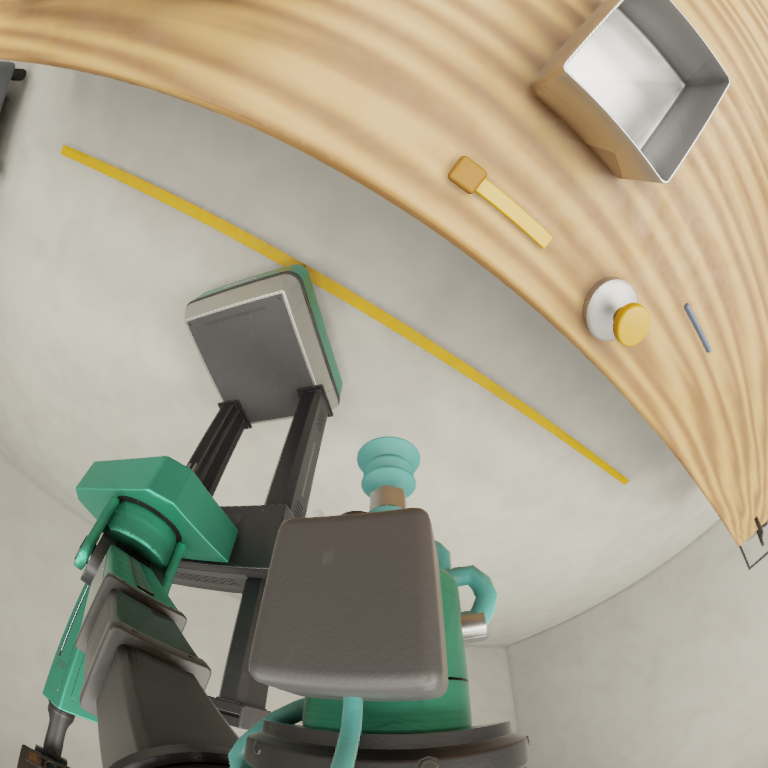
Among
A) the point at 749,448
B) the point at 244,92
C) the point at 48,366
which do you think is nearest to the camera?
the point at 244,92

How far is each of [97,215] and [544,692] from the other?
6.62 metres

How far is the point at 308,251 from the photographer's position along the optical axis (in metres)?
1.17

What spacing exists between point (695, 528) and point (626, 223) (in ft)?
14.12

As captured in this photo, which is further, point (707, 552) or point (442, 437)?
point (707, 552)

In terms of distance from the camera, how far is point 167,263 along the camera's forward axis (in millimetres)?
1170

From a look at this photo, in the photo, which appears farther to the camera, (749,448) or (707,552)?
(707,552)

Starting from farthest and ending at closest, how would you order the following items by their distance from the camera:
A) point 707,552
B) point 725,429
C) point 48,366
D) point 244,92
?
point 707,552 → point 48,366 → point 725,429 → point 244,92

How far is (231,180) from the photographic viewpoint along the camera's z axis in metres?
1.01

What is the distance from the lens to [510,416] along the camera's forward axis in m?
1.57

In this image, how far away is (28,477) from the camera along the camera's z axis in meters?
2.17

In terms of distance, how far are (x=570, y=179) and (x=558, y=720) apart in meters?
5.75

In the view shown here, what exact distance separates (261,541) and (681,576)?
4787 mm

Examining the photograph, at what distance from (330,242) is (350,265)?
114 mm

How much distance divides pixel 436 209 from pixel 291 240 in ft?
3.16

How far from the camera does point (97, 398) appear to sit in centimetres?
156.0

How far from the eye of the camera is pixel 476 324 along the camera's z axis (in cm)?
132.3

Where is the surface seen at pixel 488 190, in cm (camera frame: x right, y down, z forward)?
(11.3, -20.8, 31.6)

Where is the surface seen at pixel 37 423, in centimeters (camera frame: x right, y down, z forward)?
(-278.7, 31.8, 172.2)

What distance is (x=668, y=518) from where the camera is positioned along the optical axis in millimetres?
2253

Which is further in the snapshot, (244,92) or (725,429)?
(725,429)

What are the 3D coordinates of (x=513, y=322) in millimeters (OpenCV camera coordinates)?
(529, -251, 1312)

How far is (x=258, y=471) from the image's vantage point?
5.930 feet
